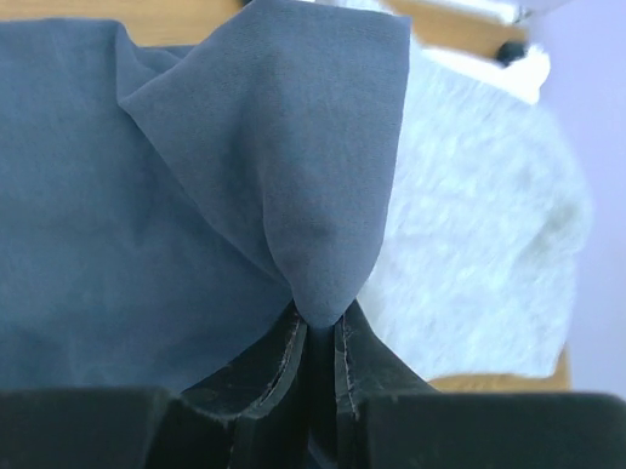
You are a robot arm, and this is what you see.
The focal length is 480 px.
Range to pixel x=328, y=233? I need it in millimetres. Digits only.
120
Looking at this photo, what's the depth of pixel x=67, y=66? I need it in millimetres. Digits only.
187
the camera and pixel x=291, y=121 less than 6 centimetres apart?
Nope.
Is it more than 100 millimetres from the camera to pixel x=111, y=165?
Yep.
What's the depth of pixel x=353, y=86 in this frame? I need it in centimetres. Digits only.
12.9
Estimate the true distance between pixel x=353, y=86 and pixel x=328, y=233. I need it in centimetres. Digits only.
4.1
